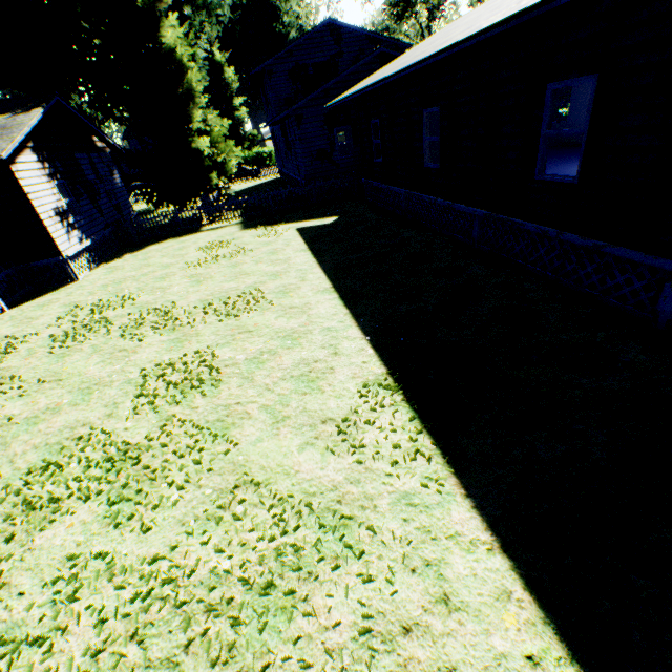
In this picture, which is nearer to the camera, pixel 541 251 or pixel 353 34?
pixel 541 251

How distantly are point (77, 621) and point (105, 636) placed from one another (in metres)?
0.33

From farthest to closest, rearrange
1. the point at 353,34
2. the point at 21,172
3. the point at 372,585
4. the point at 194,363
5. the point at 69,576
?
the point at 353,34, the point at 21,172, the point at 194,363, the point at 69,576, the point at 372,585

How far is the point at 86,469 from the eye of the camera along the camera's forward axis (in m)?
4.71

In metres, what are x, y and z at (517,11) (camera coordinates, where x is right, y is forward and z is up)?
(2.65, 4.91, 4.75)

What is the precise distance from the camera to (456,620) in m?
2.72

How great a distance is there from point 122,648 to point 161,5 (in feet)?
84.8

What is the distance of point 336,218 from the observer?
15.5 meters

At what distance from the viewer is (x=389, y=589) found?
297 centimetres

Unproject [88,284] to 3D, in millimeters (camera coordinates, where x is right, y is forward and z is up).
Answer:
(-9521, 12938, 2001)

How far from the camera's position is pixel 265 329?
7480mm

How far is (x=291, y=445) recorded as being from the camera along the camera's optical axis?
178 inches

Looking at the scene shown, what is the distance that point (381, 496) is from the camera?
3715 mm

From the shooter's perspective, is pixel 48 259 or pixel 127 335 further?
pixel 48 259

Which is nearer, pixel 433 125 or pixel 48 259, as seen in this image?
pixel 48 259

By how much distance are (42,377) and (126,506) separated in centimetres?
502

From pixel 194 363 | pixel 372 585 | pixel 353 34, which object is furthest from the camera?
pixel 353 34

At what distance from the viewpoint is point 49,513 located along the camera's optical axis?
13.9ft

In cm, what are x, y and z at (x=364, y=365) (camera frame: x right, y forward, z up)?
(50, 576, -51)

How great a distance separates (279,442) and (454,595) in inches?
103

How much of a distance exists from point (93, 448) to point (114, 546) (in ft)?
6.11

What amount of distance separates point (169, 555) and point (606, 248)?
7719 millimetres

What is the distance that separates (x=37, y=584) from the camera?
138 inches
